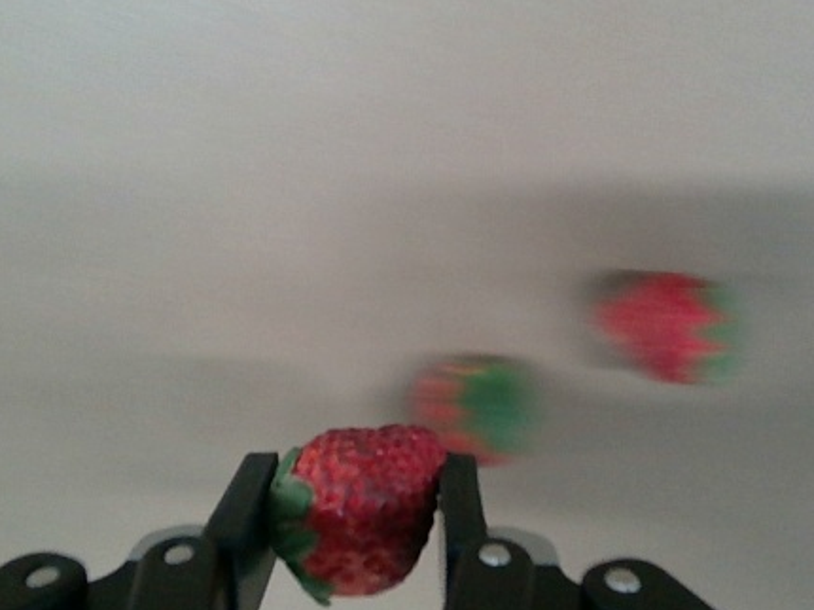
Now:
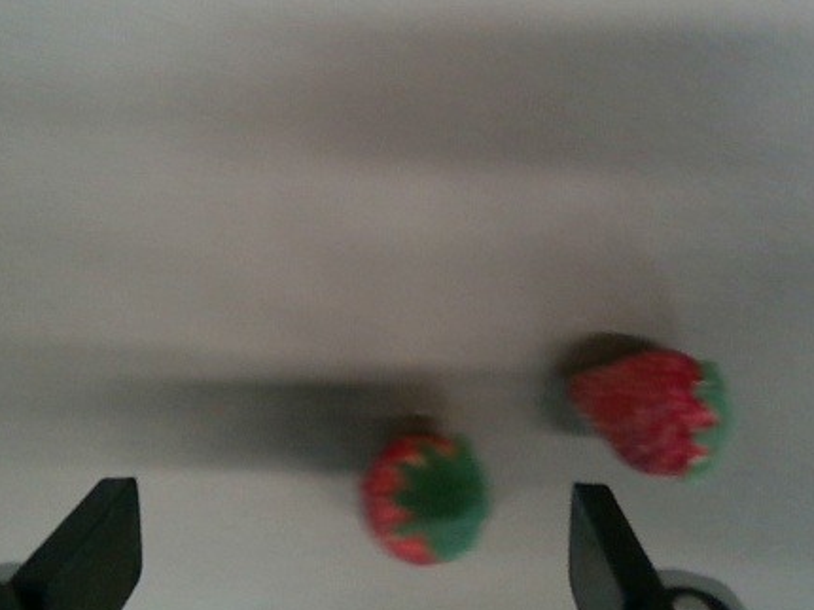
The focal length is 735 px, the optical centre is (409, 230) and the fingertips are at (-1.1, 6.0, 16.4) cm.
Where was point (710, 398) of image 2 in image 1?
[719, 304]
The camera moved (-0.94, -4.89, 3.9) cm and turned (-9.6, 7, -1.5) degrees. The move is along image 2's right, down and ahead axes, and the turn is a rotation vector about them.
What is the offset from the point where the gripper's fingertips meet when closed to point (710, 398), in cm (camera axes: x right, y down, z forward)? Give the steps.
Match in image 1: (719, 304)
Lens distortion: small
With the camera's turn undone = (719, 304) rotated by (9.6, -7, 1.5) degrees = (617, 186)
Parallax in y = 186 - 398 = -212 px
Pixels from centre = 186 - 230 = -44 px
Depth = (focal length × move down - pixels from centre × move ahead) / parallax = (735 × (-4.89) - (-44) × 3.9) / (-212) = (-3594.15 - (-171.6)) / (-212) = -3422.55 / (-212) = 16.1 cm
Right of the camera = (x - centre x) × depth / focal length = (710 - 409) × 16.1 / 735 = 6.6 cm
Down from the camera = (y - centre y) × depth / focal length = (398 - 230) × 16.1 / 735 = 3.7 cm
From the fingertips = (right, down, depth) - fingertips = (6.6, 3.7, 16.1) - (-1.1, 6.0, 16.4) = (7.7, -2.3, -0.3) cm
Would closing now pinch that exact spot? no
